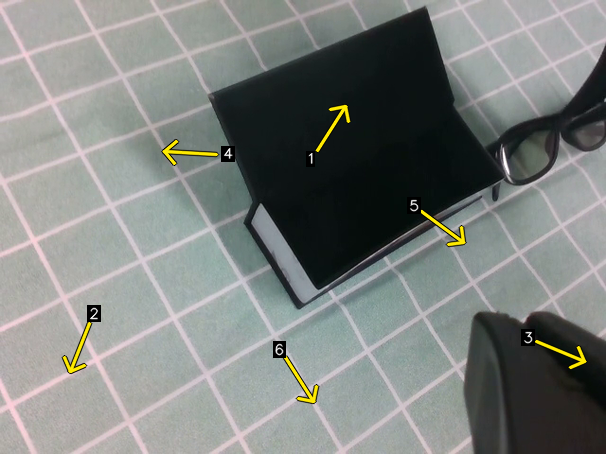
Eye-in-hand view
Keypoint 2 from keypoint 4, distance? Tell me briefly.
Around 5.7 inches, point to point.
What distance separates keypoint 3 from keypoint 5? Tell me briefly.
Close to 12.8 inches.
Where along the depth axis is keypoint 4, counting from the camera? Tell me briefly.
14.7 inches, roughly.
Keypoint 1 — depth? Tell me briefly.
Approximately 13.7 inches.
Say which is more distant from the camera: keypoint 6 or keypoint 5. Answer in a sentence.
Keypoint 5 is farther.
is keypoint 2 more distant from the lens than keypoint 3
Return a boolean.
true
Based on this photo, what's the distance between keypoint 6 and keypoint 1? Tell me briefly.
Best guess: 7.0 inches.
